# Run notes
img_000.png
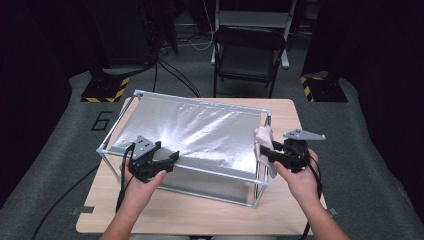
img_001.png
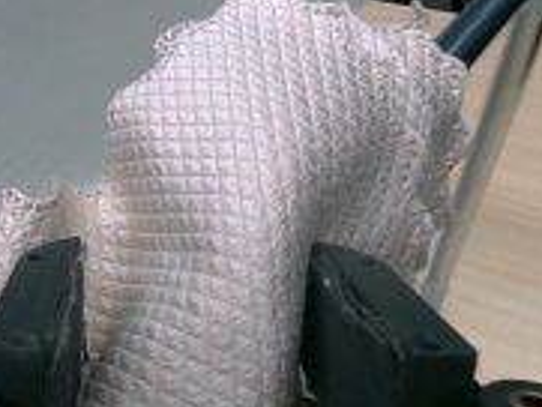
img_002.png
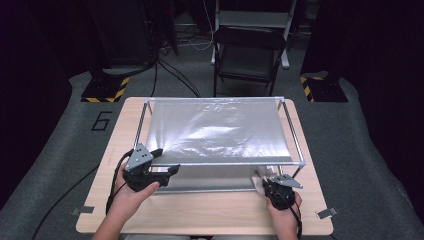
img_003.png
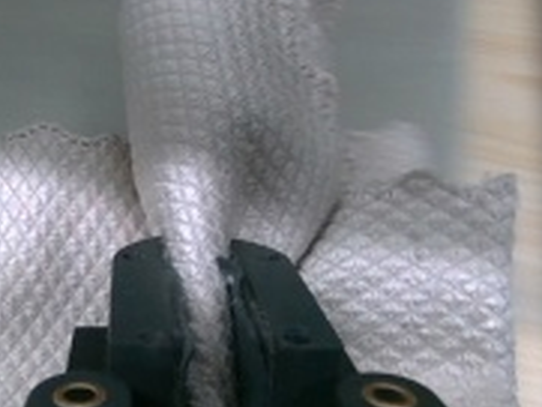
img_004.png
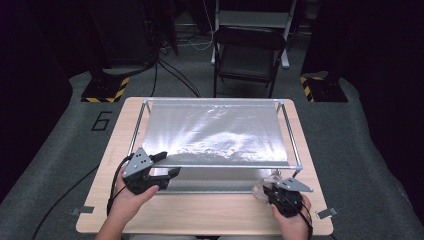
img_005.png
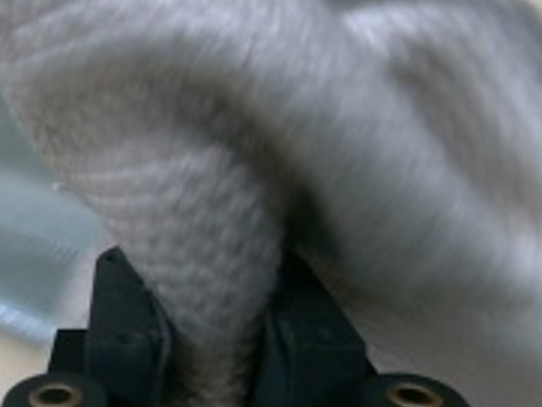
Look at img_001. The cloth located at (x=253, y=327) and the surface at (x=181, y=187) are 2.3 cm apart.
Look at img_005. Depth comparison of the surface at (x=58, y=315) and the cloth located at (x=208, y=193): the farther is the surface at (x=58, y=315).
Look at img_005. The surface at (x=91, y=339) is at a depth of 7.1 cm.
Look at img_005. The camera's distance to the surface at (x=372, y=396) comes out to 7.1 cm.
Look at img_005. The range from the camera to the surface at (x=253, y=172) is 7.7 cm.
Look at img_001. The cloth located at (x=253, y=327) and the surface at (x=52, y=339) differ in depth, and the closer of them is the surface at (x=52, y=339).
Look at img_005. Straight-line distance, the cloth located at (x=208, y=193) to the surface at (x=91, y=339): 2.1 cm.
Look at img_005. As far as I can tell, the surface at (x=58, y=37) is 6.6 cm from the camera.
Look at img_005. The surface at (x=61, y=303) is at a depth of 17.0 cm.
